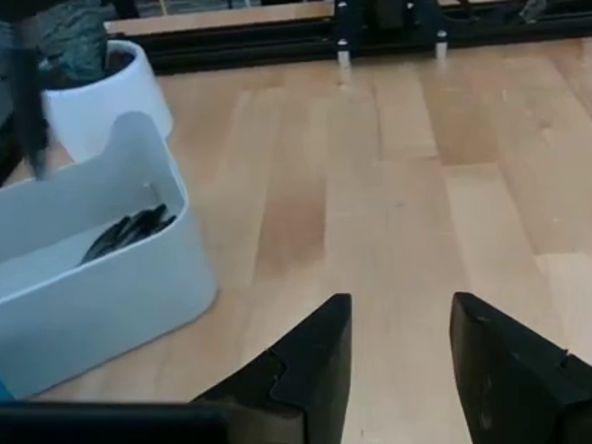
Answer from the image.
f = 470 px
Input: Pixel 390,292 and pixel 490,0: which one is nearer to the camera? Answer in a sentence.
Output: Pixel 390,292 is closer.
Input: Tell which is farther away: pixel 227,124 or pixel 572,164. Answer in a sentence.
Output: The more distant is pixel 227,124.
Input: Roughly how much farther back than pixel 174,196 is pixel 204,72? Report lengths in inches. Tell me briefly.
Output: 7.6 inches.
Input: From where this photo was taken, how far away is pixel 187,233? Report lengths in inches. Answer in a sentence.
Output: I'd say 10.2 inches.
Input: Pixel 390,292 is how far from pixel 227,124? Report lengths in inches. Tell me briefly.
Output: About 9.9 inches.
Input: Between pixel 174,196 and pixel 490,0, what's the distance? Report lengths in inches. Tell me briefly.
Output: Estimated: 17.5 inches.
